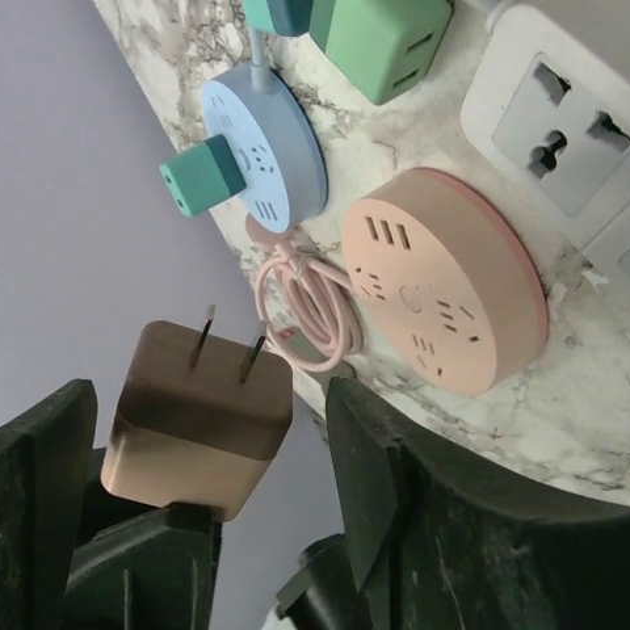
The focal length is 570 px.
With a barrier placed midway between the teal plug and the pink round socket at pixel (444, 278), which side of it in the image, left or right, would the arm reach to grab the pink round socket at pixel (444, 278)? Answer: Right
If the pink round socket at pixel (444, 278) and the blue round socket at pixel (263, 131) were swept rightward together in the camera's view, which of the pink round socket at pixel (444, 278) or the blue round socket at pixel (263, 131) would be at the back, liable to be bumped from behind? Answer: The blue round socket
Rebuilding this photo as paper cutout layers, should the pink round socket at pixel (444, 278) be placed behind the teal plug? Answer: No
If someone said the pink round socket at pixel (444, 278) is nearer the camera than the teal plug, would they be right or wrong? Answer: Right
